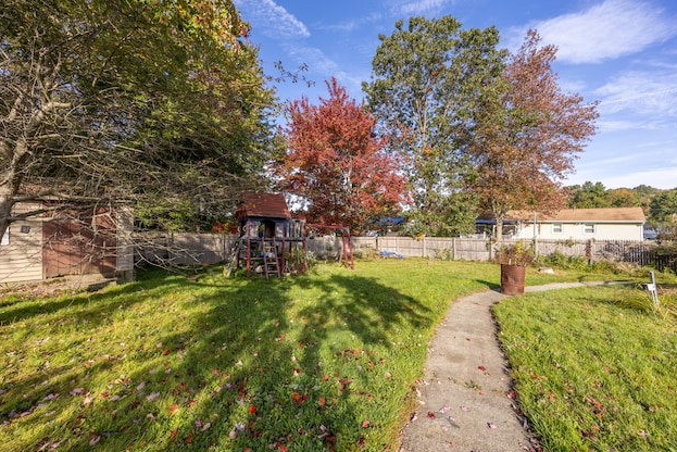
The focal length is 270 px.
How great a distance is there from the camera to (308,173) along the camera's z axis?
761 inches

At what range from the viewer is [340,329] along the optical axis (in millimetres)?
4945

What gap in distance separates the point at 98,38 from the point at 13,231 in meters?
8.07

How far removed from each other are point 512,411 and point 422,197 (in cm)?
1888

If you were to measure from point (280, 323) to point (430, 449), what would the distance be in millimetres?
3453

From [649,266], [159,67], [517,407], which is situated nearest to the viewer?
[517,407]

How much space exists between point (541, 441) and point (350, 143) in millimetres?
18728

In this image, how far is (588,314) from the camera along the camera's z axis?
5.66 m

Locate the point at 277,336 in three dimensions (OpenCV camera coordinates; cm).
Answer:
(-103, 187, 469)

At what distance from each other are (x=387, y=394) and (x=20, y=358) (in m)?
5.05

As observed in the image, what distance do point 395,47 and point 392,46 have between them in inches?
8.3

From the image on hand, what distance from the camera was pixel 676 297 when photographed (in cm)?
597

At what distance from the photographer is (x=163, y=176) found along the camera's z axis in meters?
5.81

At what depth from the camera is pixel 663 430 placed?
246 centimetres

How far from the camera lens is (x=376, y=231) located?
24861 millimetres

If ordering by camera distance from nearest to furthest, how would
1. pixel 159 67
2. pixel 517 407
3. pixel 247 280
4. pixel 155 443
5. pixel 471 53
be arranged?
1. pixel 155 443
2. pixel 517 407
3. pixel 159 67
4. pixel 247 280
5. pixel 471 53

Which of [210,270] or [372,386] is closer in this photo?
[372,386]

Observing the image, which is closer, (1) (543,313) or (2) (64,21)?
(2) (64,21)

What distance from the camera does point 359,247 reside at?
20.4 m

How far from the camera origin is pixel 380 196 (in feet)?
62.1

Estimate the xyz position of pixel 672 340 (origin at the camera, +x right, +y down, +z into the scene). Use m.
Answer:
(5.34, 1.83, 4.32)

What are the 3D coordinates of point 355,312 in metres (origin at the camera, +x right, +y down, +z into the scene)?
(0.38, 1.86, 5.92)
